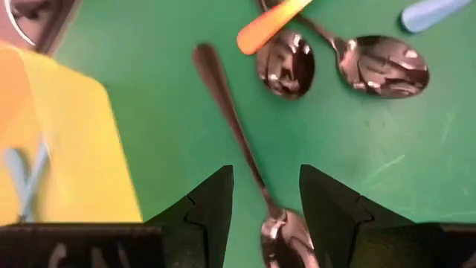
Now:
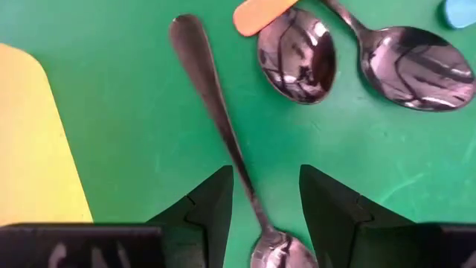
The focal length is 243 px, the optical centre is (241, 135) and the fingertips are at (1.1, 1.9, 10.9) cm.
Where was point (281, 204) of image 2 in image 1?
[285, 185]
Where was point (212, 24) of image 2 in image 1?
[222, 48]
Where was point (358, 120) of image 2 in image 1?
[342, 113]
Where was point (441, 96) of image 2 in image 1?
[402, 86]
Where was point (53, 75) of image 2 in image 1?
[114, 95]
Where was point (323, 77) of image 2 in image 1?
[302, 76]
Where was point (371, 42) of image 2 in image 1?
[343, 48]
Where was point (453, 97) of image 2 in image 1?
[412, 86]
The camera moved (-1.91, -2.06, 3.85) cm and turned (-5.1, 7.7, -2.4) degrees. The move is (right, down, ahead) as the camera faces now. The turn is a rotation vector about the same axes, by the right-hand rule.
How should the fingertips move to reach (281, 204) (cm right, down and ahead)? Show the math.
In image 1: (285, 185)
Lens distortion: small
Without the rotation = (285, 185) rotated by (5.1, -7.7, 2.4) degrees = (250, 163)
Shift in y = 163 - 204 = -41 px
Pixels from centre = 163 - 135 = 28 px
Depth = (focal length * move down - pixels from centre * move ahead) / shift = (243 * (-2.06) - 28 * 3.85) / (-41) = (-500.58 - 107.8) / (-41) = -608.38 / (-41) = 14.8 cm
Right of the camera = (x - centre x) * depth / focal length = (281 - 241) * 14.8 / 243 = 2.4 cm
Down from the camera = (y - centre y) * depth / focal length = (204 - 135) * 14.8 / 243 = 4.2 cm
Offset = (right, down, depth) - fingertips = (2.4, 4.2, 14.8) - (1.1, 1.9, 10.9) = (1.3, 2.3, 3.9) cm
Would the fingertips close on that exact spot? no
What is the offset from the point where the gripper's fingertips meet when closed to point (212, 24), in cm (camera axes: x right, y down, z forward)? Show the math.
In image 1: (222, 48)
Lens distortion: small
Without the rotation = (222, 48) rotated by (5.1, -7.7, 2.4) degrees = (192, 19)
Shift in x = 192 - 212 = -20 px
Pixels from centre = 192 - 241 = -49 px
Depth = (focal length * move right - pixels from centre * move ahead) / shift = (243 * (-1.91) - (-49) * 3.85) / (-20) = (-464.13 - (-188.65)) / (-20) = -275.48 / (-20) = 13.8 cm
Right of the camera = (x - centre x) * depth / focal length = (212 - 241) * 13.8 / 243 = -1.6 cm
Down from the camera = (y - centre y) * depth / focal length = (24 - 135) * 13.8 / 243 = -6.3 cm
Offset = (right, down, depth) - fingertips = (-1.6, -6.3, 13.8) - (1.1, 1.9, 10.9) = (-2.7, -8.2, 2.9) cm
Would the fingertips close on that exact spot? no
